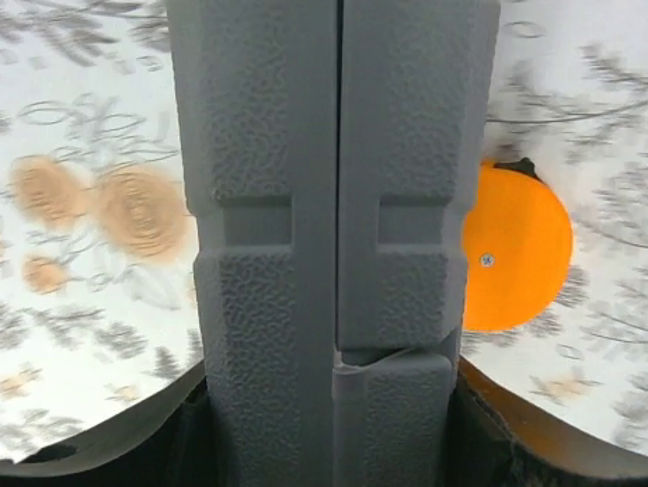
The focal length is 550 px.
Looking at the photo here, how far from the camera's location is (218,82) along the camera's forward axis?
73 mm

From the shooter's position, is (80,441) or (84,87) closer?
(80,441)

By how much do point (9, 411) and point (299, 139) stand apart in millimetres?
269

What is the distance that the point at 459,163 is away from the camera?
8.0 centimetres

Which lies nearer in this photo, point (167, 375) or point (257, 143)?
point (257, 143)

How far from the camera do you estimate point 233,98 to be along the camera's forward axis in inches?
2.88

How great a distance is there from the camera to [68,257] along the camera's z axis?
0.776 ft

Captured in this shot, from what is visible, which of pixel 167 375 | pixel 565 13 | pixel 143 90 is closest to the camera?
pixel 565 13

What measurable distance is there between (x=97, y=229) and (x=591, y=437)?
20.5 cm

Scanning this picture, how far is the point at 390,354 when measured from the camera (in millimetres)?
88

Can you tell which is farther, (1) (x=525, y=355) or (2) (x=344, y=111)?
(1) (x=525, y=355)

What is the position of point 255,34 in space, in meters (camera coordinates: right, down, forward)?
(-0.008, -0.026, 0.071)

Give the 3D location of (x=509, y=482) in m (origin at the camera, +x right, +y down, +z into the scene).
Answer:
(0.027, 0.034, 0.075)

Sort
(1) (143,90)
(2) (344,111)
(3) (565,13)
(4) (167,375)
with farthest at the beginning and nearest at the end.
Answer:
(4) (167,375) → (1) (143,90) → (3) (565,13) → (2) (344,111)

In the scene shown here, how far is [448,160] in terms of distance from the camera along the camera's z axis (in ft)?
0.260

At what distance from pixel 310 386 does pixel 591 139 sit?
5.84 inches

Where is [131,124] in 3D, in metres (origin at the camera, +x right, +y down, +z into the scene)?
(-0.073, -0.045, 0.213)

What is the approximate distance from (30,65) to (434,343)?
19.7 centimetres

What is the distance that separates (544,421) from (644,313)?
143 millimetres

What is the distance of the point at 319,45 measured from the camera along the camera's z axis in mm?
72

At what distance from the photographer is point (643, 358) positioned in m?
0.207

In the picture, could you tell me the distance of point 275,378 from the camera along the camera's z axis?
0.087 meters

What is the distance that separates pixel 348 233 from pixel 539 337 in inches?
6.27
